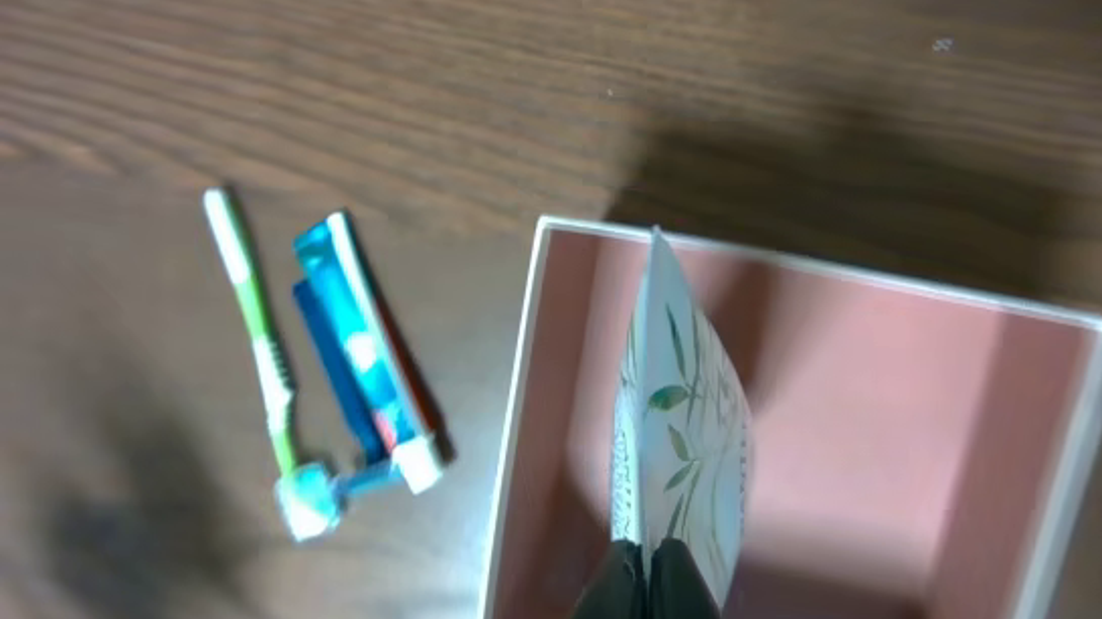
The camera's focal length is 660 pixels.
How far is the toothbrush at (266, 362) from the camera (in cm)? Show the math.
True span ≈ 15.3 cm
Edge pixels: (217, 188), (296, 467)
Apparent span = √((296 − 217)² + (467 − 188)²) = 290 px
Depth = focal length × true span ÷ apparent span = 660 × 15.3 ÷ 290 = 34.8 cm
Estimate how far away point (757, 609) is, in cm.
32.8
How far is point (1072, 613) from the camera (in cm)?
30.5
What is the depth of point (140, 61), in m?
0.339
